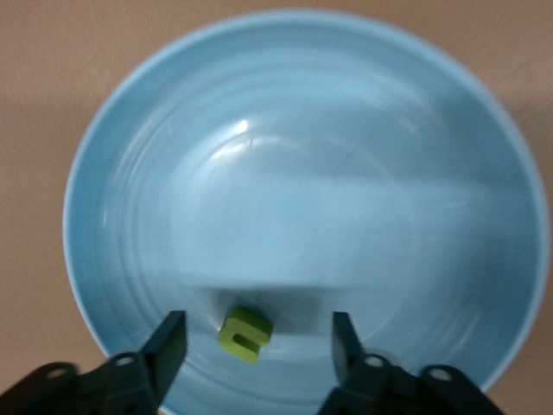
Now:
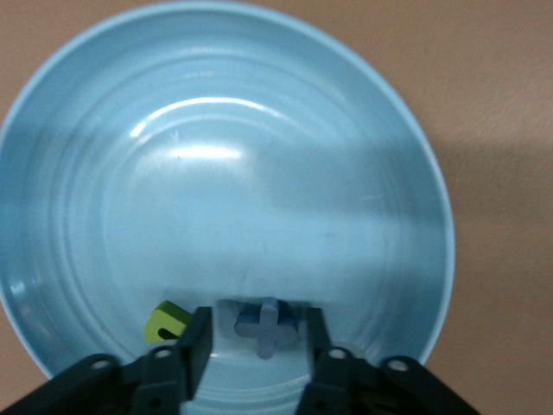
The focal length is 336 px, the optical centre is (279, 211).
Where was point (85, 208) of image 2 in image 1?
[155, 219]
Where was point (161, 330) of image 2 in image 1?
[235, 336]
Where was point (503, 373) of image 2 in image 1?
out of view
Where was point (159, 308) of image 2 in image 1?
[233, 315]
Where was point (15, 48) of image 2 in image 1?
[77, 55]
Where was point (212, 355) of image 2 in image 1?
[283, 356]
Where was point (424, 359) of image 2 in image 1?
[507, 362]
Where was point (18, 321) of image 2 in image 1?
[98, 332]
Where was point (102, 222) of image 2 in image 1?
[172, 232]
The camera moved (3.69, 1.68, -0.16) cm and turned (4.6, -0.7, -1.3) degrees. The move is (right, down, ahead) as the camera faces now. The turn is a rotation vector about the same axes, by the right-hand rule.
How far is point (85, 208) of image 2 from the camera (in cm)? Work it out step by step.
Same point in image 1: (155, 219)
Lens distortion: small
Without the rotation = (155, 219) rotated by (-4.6, 0.7, 1.3) degrees = (159, 243)
Disparity in x = 159 - 85 = 74 px
Pixels from centre = 159 - 279 = -120 px
Depth = (focal length * move right - pixels from centre * move ahead) / disparity = (336 * 3.69 - (-120) * (-0.16)) / 74 = (1239.84 - 19.2) / 74 = 1220.64 / 74 = 16.5 cm
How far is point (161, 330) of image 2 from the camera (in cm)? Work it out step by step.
Same point in image 1: (235, 336)
Lens distortion: small
Without the rotation = (235, 336) rotated by (-4.6, 0.7, 1.3) degrees = (235, 366)
Disparity in x = 235 - 161 = 74 px
Pixels from centre = 235 - 279 = -44 px
Depth = (focal length * move right - pixels from centre * move ahead) / disparity = (336 * 3.69 - (-44) * (-0.16)) / 74 = (1239.84 - 7.04) / 74 = 1232.8 / 74 = 16.7 cm
